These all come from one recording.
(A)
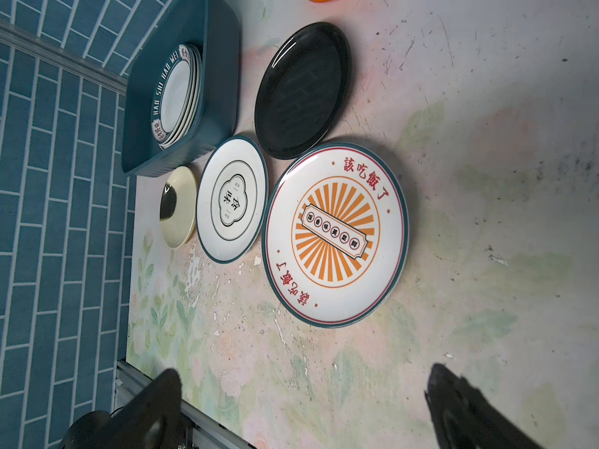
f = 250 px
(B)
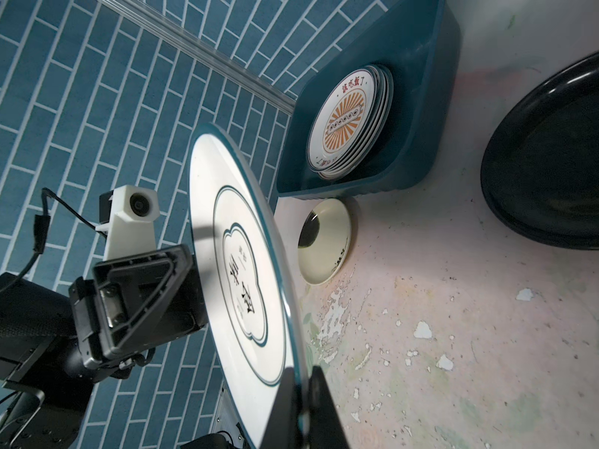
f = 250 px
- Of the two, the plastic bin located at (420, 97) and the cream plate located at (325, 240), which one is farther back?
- My answer is the cream plate.
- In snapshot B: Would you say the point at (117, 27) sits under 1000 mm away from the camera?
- yes
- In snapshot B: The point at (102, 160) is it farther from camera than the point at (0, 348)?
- yes
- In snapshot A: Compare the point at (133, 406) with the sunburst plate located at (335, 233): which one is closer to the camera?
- The closer one is the point at (133, 406).
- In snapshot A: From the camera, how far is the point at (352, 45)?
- Around 292 mm.
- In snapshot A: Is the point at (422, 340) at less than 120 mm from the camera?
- no
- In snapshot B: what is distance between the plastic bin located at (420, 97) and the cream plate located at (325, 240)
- Just about 260 mm.
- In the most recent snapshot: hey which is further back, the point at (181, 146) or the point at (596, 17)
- The point at (181, 146) is the more distant one.
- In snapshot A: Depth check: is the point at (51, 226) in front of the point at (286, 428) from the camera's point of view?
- no
